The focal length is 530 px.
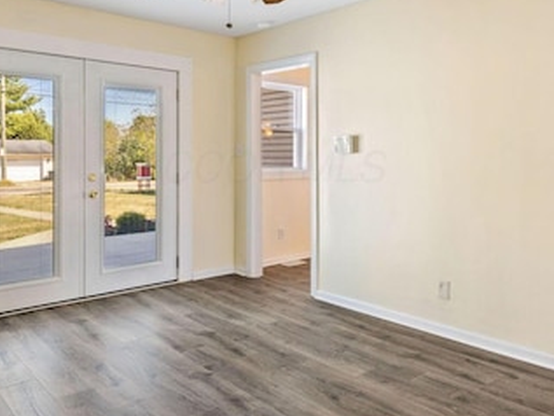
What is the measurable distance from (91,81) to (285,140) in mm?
2825

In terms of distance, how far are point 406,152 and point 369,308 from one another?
1294 mm

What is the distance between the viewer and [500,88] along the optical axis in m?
3.37

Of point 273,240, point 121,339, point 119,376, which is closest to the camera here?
point 119,376

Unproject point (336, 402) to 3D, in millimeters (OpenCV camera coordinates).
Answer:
(306, 993, 2806)

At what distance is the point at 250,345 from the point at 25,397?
1387 millimetres

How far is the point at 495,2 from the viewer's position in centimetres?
334

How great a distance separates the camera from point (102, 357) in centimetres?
339

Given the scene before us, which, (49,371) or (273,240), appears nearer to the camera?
(49,371)

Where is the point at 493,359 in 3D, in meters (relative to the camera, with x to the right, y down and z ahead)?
(1.36, 0.94, 3.41)

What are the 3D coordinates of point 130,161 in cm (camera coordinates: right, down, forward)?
(-134, -44, 479)

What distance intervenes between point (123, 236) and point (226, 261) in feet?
4.06

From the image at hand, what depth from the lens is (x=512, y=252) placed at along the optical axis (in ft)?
11.2

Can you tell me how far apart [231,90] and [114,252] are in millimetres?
2048

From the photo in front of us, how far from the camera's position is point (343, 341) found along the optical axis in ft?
12.1

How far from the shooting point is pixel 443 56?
366 cm

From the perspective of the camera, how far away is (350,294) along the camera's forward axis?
4493 millimetres

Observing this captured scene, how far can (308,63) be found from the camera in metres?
4.68

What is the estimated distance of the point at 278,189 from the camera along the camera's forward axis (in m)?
6.22

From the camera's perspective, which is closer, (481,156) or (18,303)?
(481,156)

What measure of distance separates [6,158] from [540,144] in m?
3.83

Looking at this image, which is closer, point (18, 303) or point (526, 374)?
point (526, 374)

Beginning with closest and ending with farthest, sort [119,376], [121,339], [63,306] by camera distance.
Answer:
[119,376]
[121,339]
[63,306]
